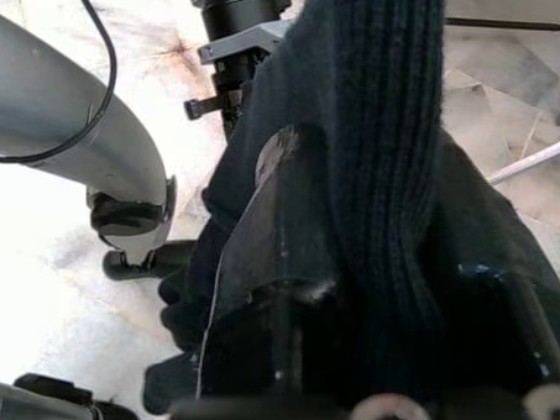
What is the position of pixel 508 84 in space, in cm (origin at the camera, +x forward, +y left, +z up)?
(116.1, -55.8, 30.6)

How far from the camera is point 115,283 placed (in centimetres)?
90.7

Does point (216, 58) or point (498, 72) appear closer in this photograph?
point (216, 58)

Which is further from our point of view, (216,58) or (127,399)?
(127,399)

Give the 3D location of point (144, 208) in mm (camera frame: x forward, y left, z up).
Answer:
(548, 146, 3)

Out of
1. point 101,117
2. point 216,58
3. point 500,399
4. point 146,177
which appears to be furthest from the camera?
point 146,177

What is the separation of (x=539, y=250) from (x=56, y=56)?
394mm

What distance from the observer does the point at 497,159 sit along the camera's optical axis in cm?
108.3

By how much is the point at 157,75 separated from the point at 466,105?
2.290 ft

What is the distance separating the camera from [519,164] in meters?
0.881

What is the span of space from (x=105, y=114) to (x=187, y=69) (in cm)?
69.0

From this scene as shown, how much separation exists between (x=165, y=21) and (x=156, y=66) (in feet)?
0.397

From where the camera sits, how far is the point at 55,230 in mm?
929

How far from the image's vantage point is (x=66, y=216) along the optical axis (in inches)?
36.97

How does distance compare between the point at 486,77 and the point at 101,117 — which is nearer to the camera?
the point at 101,117

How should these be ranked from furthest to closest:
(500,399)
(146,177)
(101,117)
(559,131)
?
(559,131) → (146,177) → (101,117) → (500,399)

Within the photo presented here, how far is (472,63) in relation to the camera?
1.168 meters

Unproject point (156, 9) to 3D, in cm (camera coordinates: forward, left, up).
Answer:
(111.1, 27.7, 45.2)

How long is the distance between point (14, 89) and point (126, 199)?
0.197 metres

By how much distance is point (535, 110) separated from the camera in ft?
3.754

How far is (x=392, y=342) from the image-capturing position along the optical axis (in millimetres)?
65

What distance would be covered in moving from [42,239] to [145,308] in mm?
225

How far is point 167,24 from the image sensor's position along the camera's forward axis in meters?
1.100
